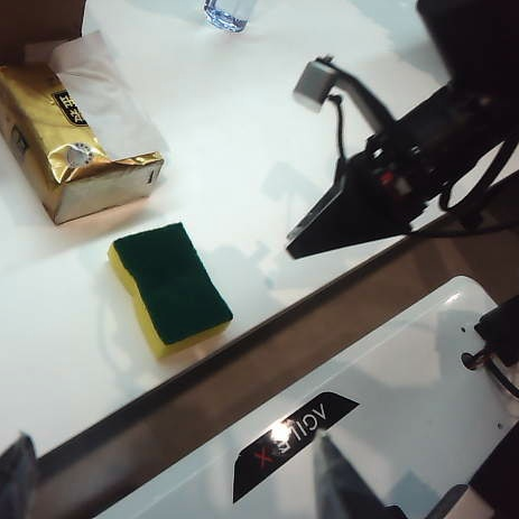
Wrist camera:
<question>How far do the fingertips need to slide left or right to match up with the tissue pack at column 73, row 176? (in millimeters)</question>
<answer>116 millimeters to the left</answer>
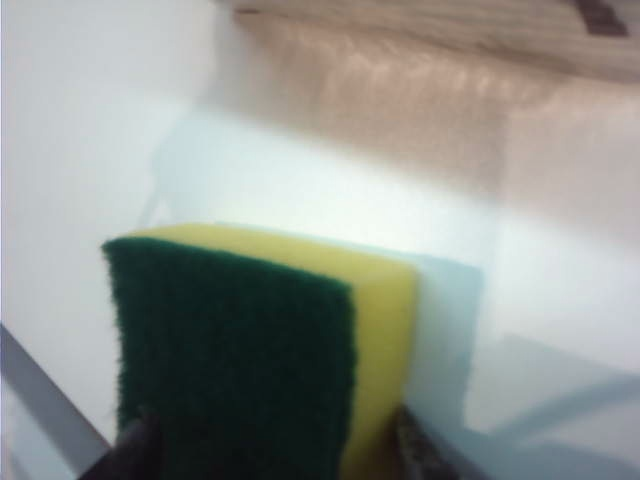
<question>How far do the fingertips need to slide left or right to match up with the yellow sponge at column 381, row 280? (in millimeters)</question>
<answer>19 millimeters to the right</answer>
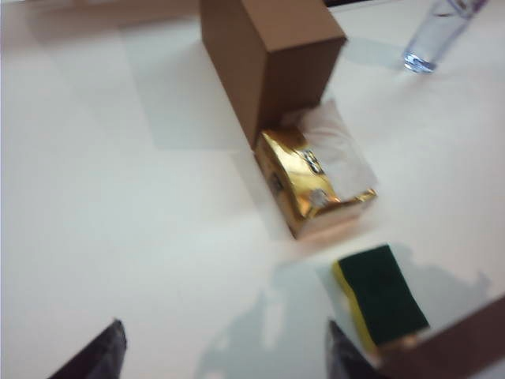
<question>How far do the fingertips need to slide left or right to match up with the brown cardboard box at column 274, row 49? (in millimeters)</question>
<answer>21 millimeters to the right</answer>
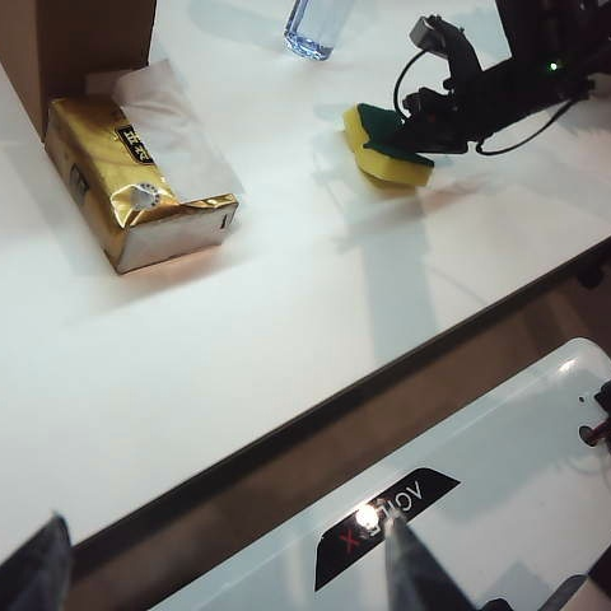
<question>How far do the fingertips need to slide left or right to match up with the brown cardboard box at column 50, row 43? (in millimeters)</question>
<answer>164 millimeters to the left</answer>
